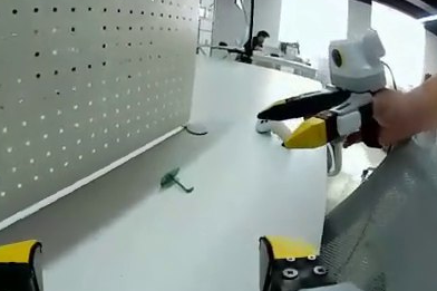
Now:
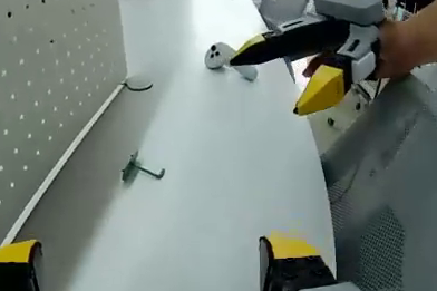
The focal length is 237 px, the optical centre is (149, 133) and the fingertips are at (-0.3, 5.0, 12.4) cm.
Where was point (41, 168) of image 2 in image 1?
[92, 165]
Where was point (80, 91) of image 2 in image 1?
[140, 121]
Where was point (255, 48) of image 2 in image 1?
[281, 108]
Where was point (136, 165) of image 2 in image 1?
[174, 178]
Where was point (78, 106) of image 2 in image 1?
[136, 132]
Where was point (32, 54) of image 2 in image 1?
[113, 79]
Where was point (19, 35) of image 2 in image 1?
[107, 62]
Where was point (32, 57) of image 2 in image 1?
[112, 82]
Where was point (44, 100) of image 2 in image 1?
[111, 116]
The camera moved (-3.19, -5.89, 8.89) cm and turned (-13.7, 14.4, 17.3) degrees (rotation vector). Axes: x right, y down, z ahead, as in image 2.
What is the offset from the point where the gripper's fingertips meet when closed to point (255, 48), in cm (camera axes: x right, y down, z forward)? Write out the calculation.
Match in image 1: (281, 108)
Lens distortion: too large to triangulate
Depth by eye ≈ 21.6 cm
Right of the camera ≈ 11.1 cm
Down from the camera ≈ -8.8 cm
Offset = (right, down, depth) - fingertips = (11.1, -8.8, 21.6) - (-0.3, 5.0, 12.4) = (11.4, -13.8, 9.2) cm
If I closed now, would that point be between the fingertips? no
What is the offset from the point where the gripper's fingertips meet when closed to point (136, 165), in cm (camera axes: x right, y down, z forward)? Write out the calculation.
Match in image 1: (174, 178)
Lens distortion: small
Without the rotation = (174, 178) rotated by (13.7, -14.4, -17.3) degrees = (118, 121)
Disparity in y = 121 - 165 = -44 px
Pixels from centre = 121 - 133 = -12 px
Depth = (focal length * move down - pixels from centre * move ahead) / disparity = (237 * (-5.89) - (-12) * 8.89) / (-44) = (-1395.93 - (-106.68)) / (-44) = -1289.25 / (-44) = 29.3 cm
Right of the camera = (x - centre x) * depth / focal length = (136 - 149) * 29.3 / 237 = -1.6 cm
Down from the camera = (y - centre y) * depth / focal length = (165 - 133) * 29.3 / 237 = 4.0 cm
Offset = (right, down, depth) - fingertips = (-1.6, 4.0, 29.3) - (-0.3, 5.0, 12.4) = (-1.3, -1.0, 16.9) cm
If I closed now, would that point be between the fingertips? no
